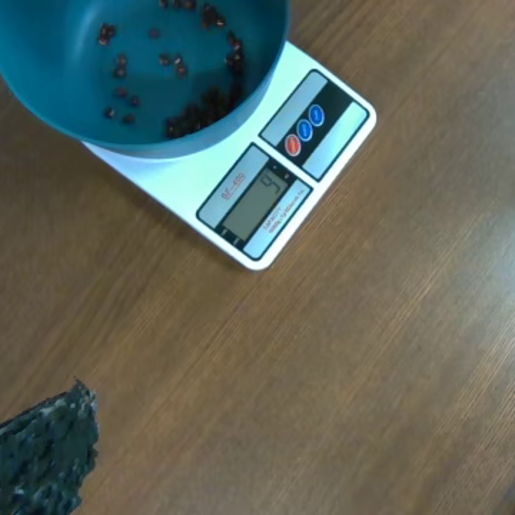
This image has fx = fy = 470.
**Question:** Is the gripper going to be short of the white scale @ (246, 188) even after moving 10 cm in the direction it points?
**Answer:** yes

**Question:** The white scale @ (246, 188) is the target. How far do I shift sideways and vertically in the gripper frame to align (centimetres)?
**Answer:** left 5.1 cm, down 2.8 cm

